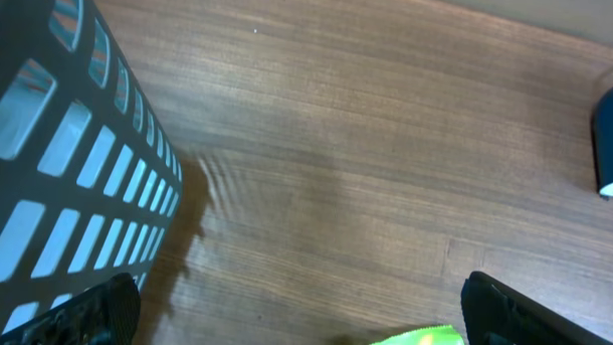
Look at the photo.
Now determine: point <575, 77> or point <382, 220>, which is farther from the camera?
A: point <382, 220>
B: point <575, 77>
B
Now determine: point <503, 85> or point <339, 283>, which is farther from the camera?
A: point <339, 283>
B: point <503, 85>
B
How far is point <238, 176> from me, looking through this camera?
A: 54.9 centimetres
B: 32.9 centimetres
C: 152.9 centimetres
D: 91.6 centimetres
B
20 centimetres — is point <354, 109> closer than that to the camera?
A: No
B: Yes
A
